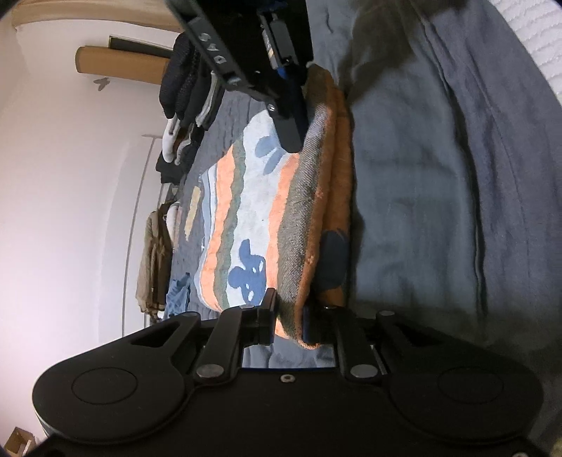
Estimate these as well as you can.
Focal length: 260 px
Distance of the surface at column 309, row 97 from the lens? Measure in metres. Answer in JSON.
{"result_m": 0.164}

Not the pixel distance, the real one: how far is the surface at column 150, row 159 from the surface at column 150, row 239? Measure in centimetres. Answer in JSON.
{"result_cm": 67.4}

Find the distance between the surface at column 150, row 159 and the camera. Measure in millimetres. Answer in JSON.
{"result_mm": 1674}

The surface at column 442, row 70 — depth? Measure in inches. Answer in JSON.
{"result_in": 4.3}

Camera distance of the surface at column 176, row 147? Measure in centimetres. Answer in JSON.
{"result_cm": 113.3}

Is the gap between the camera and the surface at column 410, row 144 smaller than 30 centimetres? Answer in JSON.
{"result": true}

